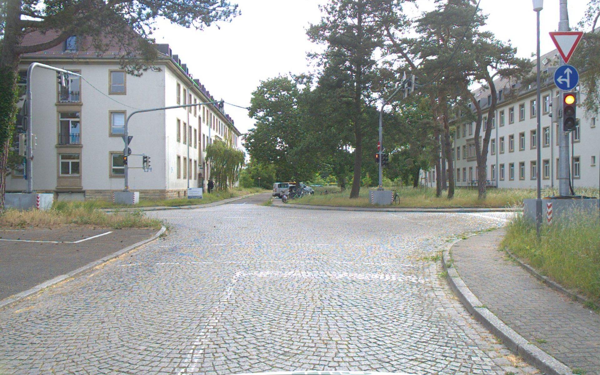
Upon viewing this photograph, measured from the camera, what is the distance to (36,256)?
11036 millimetres

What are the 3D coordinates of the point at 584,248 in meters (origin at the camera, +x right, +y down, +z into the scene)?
(3.96, 0.86, 7.13)

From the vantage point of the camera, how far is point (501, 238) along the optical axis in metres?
14.3

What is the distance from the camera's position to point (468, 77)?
102 ft

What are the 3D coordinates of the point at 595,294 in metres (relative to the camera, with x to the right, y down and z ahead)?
(3.58, 1.29, 6.22)

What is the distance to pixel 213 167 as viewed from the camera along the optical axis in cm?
7420

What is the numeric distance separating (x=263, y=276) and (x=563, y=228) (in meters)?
5.93

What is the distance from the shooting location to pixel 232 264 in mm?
9857

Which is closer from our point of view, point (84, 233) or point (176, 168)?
point (84, 233)

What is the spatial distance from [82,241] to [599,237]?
1245 centimetres

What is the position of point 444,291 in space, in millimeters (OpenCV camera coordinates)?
(2153, 1571, 7805)

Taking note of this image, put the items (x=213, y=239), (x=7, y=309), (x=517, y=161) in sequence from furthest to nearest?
(x=517, y=161) → (x=213, y=239) → (x=7, y=309)

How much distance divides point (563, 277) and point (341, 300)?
321 cm

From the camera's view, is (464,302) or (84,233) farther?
(84,233)

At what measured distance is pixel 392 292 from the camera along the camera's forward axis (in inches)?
296

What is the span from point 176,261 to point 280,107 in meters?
46.7

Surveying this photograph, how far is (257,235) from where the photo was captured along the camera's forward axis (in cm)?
1541

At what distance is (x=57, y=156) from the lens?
44364mm

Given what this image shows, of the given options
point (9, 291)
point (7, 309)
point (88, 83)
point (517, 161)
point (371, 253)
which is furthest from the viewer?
point (517, 161)

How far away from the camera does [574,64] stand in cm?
1444

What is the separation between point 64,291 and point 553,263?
301 inches

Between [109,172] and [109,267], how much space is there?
121 feet

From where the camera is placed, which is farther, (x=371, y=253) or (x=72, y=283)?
(x=371, y=253)
